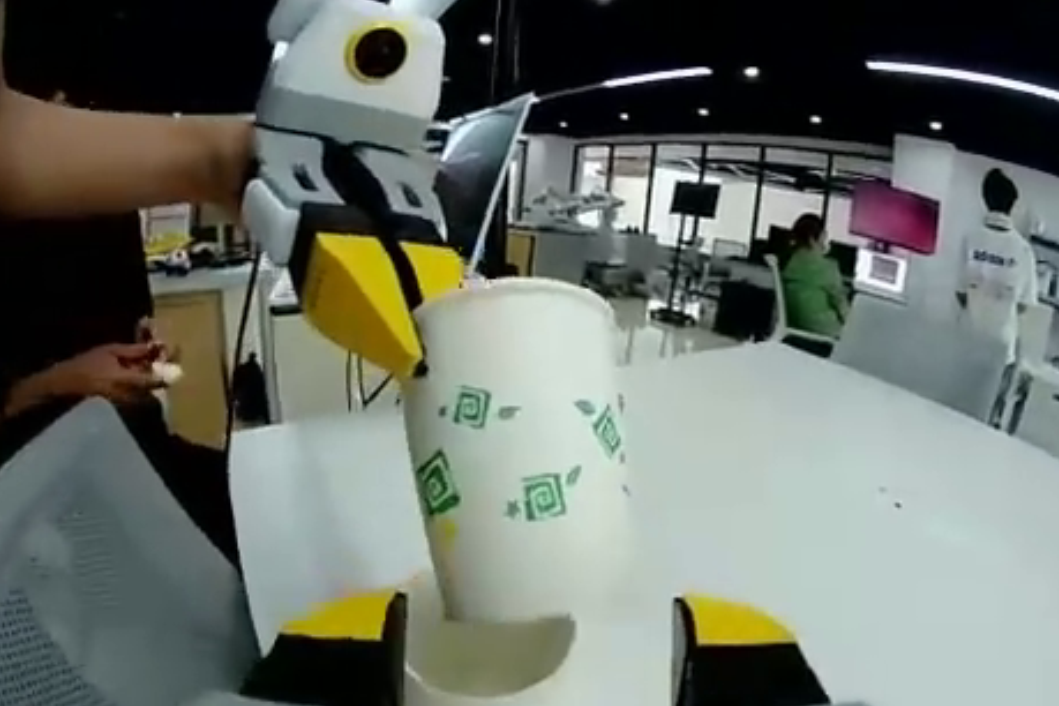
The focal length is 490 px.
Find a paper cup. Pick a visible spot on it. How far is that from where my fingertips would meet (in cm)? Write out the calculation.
Where the fingertips would meet: at (575, 561), depth ≈ 12.8 cm
Paper cup: at (515, 418), depth ≈ 11.9 cm
Ahead = object depth − fingertip depth = 11.9 − 12.8 = -0.9 cm
Right of the fingertips ≈ -1.6 cm
Down from the fingertips ≈ -4.2 cm
Straight-line distance = √(ahead² + right² + down²) = √((-0.9)² + (-1.6)² + (-4.2)²) = 4.6 cm
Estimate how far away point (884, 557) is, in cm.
35.5
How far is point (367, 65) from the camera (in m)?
0.164
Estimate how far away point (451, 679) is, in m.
0.150
